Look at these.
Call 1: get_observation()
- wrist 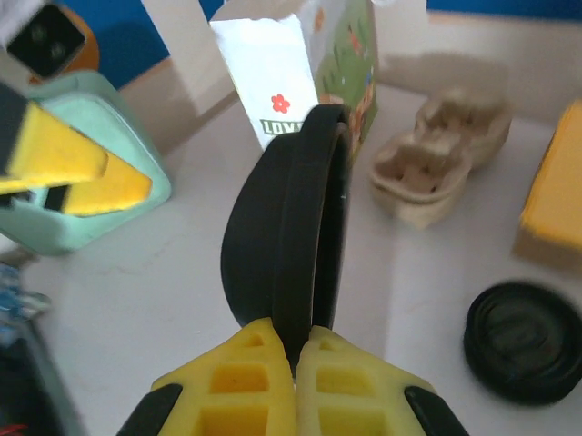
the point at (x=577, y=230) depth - 13.8 inches
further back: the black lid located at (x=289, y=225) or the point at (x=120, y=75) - The point at (x=120, y=75)
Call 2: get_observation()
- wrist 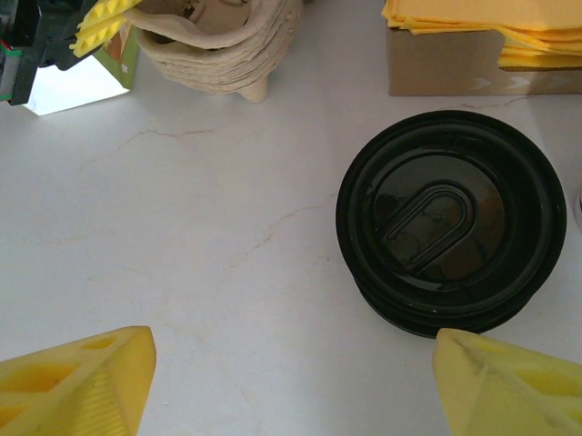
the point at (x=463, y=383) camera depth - 3.1 inches
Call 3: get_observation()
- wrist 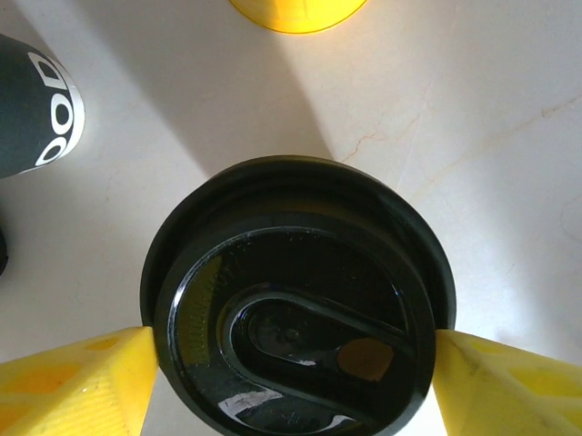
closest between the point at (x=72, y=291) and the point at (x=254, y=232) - The point at (x=254, y=232)
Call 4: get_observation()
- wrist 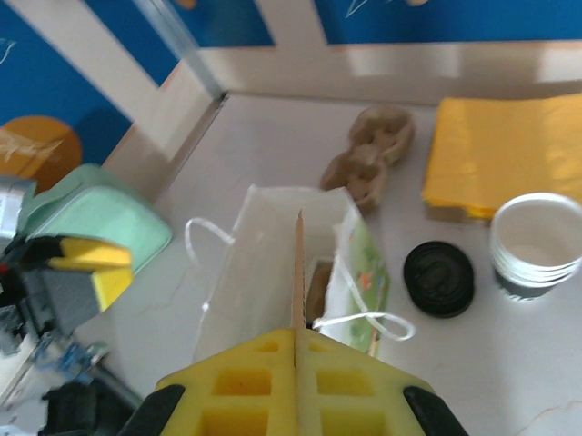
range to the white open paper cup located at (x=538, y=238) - 14.9 inches
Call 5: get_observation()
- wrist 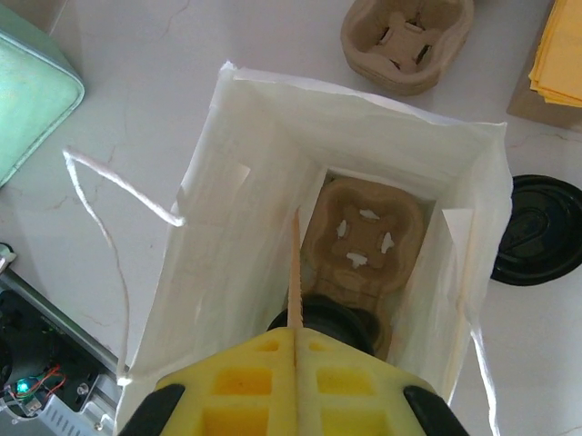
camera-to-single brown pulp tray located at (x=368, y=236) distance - 15.1 inches
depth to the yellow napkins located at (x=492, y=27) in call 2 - 7.5 inches
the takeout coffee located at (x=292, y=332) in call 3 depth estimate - 3.7 inches
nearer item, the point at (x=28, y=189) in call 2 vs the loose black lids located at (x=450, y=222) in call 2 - The loose black lids located at (x=450, y=222) in call 2
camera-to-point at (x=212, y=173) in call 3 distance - 8.0 inches
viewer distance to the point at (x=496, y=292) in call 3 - 8.3 inches
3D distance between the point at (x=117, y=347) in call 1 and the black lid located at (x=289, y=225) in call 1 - 19.2 inches
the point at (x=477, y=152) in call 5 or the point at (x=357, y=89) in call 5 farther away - The point at (x=357, y=89) in call 5
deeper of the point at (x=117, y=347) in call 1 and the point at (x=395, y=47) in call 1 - The point at (x=395, y=47) in call 1
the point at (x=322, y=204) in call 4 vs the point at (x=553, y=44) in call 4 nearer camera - The point at (x=322, y=204) in call 4
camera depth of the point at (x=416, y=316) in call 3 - 3.3 inches
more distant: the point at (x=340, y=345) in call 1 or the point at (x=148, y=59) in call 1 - The point at (x=148, y=59) in call 1
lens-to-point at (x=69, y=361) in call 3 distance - 2.8 inches
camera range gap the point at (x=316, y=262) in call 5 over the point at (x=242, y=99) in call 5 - 7.7 inches
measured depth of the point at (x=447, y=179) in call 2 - 6.5 inches
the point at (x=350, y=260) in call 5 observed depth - 15.2 inches
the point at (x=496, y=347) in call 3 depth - 3.1 inches
